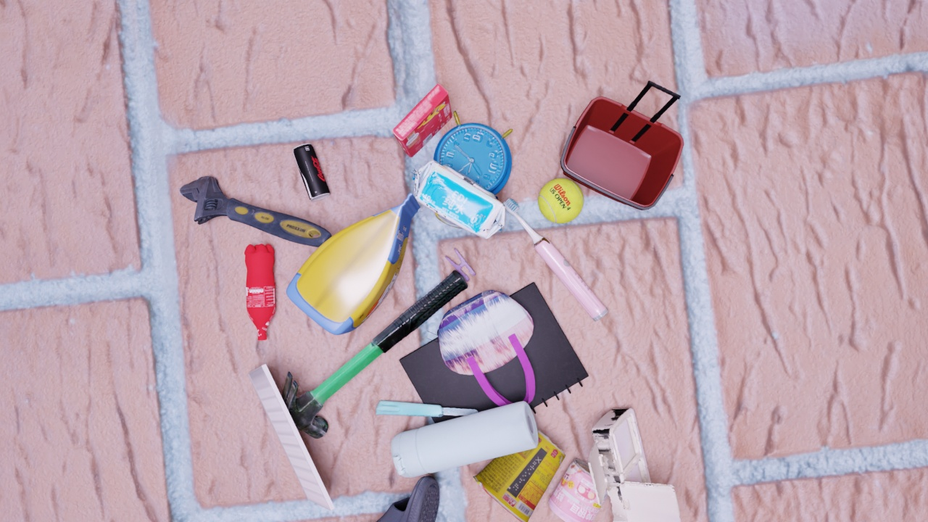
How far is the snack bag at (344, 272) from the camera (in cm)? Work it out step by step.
Edge pixels: (414, 197), (310, 318)
Real size across the line of sight ≈ 22.1 cm
Size in the image = sqrt((414 - 310)^2 + (318 - 197)^2) = 160 px
Focal length ≈ 670 px
Depth = focal length * real size / size in the image = 670 * 22.1 / 160 = 92.5 cm
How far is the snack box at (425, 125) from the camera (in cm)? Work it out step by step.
Edge pixels: (448, 93), (399, 143)
Real size across the line of sight ≈ 9.7 cm
Size in the image = sqrt((448 - 399)^2 + (143 - 93)^2) = 70 px
Depth = focal length * real size / size in the image = 670 * 9.7 / 70 = 92.8 cm
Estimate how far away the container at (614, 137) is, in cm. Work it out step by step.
Edge pixels: (656, 83), (602, 195)
Real size across the line of sight ≈ 16.6 cm
Size in the image = sqrt((656 - 602)^2 + (195 - 83)^2) = 124 px
Depth = focal length * real size / size in the image = 670 * 16.6 / 124 = 89.7 cm
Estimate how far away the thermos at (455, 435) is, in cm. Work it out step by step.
Edge pixels: (392, 458), (536, 422)
Real size across the line of sight ≈ 20.8 cm
Size in the image = sqrt((536 - 392)^2 + (458 - 422)^2) = 148 px
Depth = focal length * real size / size in the image = 670 * 20.8 / 148 = 94.2 cm
